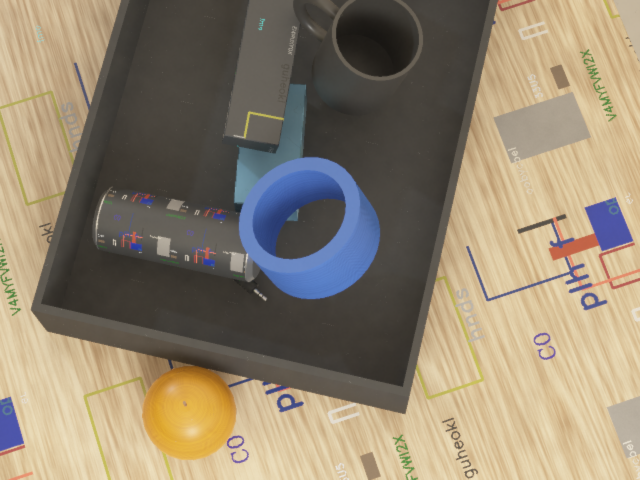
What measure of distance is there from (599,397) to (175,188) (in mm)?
389

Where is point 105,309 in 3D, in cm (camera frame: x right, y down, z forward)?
(-17.6, 5.7, 132.4)

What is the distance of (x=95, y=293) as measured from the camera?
1327 millimetres

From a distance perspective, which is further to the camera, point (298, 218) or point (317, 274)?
point (298, 218)

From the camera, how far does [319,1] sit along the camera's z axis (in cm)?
124.4

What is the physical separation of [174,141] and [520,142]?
29.2cm

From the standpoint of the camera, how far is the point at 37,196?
4.443ft

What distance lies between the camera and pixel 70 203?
4.183ft

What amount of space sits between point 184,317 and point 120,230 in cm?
9.2

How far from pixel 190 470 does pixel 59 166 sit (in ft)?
0.923

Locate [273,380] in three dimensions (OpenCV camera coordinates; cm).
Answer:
(-3.7, 11.2, 129.3)

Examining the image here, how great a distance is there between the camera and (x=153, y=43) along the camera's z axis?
54.66 inches

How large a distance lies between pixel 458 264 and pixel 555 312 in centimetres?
8.8

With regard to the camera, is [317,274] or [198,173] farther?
[198,173]

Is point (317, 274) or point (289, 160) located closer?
point (317, 274)

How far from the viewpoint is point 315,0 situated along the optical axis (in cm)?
124.5

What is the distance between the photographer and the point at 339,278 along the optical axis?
1226 mm

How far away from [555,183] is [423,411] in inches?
8.80

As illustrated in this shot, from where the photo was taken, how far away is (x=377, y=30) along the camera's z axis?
130.6cm

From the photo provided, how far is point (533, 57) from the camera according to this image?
1.385 m

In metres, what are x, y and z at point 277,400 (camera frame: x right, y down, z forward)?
(-0.034, 0.129, 1.304)
